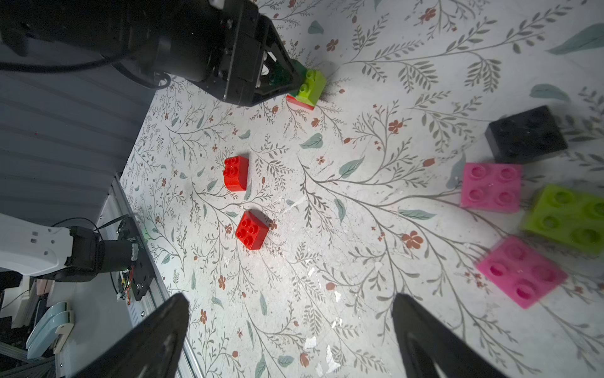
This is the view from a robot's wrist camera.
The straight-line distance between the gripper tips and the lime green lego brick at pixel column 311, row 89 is 21 centimetres.
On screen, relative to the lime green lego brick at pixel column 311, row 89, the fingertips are lower.
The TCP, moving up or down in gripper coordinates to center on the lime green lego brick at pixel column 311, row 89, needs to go 7 centimetres up.
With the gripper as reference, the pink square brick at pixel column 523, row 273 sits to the right.
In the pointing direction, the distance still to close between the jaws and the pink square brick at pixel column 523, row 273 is 4 centimetres.
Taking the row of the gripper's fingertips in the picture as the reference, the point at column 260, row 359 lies below it.
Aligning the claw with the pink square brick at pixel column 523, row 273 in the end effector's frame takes 15 centimetres right and 2 centimetres down.
